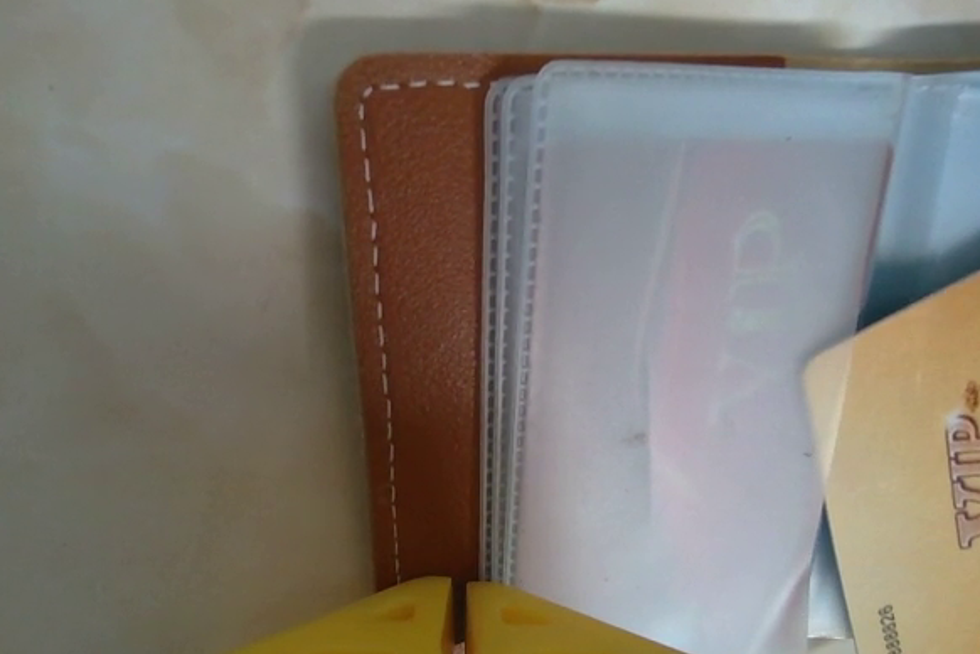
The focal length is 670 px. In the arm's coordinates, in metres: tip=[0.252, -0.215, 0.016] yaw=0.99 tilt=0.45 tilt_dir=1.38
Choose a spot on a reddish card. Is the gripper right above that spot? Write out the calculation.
Reddish card: pixel (736, 297)
Spot straight below the gripper: (448, 596)
Gap right in the image ≈ 0.037 m
Gap up in the image ≈ 0.044 m
Image right, in the arm's axes = (cos(yaw), sin(yaw)) = (cos(0.99), sin(0.99)) = (0.549, 0.836)
Image up, in the arm's axes = (-sin(yaw), cos(yaw)) = (-0.836, 0.549)
Move = gap right × image right + gap up × image up = 0.037 × (0.549, 0.836) + 0.044 × (-0.836, 0.549) = (-0.016, 0.055) m
Target = tip + move = (0.252, -0.215) + (-0.016, 0.055) = (0.236, -0.160) m
Length of the move = √((-0.016)² + 0.055²) = 0.057 m
Lined up (within 0.02 m)? 0.057 ≥ 0.02, so no
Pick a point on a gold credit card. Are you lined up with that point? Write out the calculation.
Gold credit card: pixel (921, 498)
Spot straight below the gripper: (448, 596)
Gap right in the image ≈ 0.078 m
Gap up in the image ≈ 0.008 m
Image right, in the arm's axes = (cos(yaw), sin(yaw)) = (cos(0.99), sin(0.99)) = (0.549, 0.836)
Image up, in the arm's axes = (-sin(yaw), cos(yaw)) = (-0.836, 0.549)
Move = gap right × image right + gap up × image up = 0.078 × (0.549, 0.836) + 0.008 × (-0.836, 0.549) = (0.036, 0.070) m
Target = tip + move = (0.252, -0.215) + (0.036, 0.070) = (0.288, -0.145) m
Length of the move = √(0.036² + 0.070²) = 0.079 m
Lined up (within 0.02 m)? 0.079 ≥ 0.02, so no
